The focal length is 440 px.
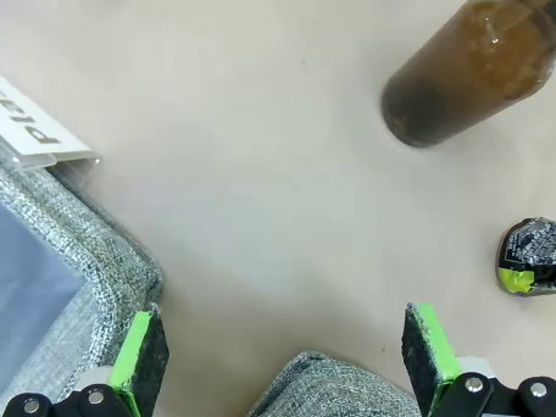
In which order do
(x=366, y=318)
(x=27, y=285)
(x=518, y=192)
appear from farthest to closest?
(x=518, y=192)
(x=366, y=318)
(x=27, y=285)

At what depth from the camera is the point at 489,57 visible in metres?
0.17

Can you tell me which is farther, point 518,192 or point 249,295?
point 518,192

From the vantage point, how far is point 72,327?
0.21 metres

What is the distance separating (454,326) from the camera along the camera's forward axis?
27.1 cm

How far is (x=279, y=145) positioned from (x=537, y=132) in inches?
7.96

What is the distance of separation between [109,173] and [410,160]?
0.19 metres

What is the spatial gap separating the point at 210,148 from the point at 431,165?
143 mm

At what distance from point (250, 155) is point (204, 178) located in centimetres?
3.1

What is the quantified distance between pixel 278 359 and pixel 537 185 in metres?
0.22

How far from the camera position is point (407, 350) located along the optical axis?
0.13m

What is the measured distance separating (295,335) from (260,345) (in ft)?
0.07

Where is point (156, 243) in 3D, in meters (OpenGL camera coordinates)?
(-0.070, -0.020, -0.250)

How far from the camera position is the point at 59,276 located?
225 millimetres

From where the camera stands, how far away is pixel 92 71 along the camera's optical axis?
25.4 cm

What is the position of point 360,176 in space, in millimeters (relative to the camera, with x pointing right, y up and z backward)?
(51, 20, -271)

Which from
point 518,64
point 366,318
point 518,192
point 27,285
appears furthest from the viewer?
point 518,192

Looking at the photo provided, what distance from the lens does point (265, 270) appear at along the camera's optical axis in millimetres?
257

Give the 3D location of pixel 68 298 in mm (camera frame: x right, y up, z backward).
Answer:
(-115, -50, -223)

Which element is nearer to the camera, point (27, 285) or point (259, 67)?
point (27, 285)

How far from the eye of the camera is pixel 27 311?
0.723 feet

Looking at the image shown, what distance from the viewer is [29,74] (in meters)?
0.25

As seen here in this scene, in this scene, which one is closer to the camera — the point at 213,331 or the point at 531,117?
the point at 213,331
